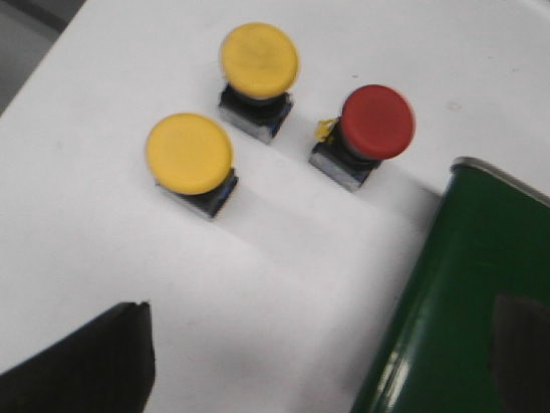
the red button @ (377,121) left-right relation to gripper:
Right.
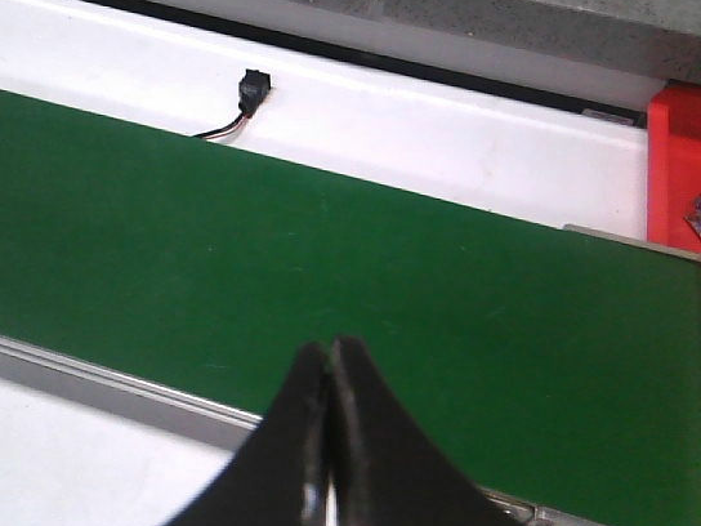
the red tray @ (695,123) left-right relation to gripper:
Right.
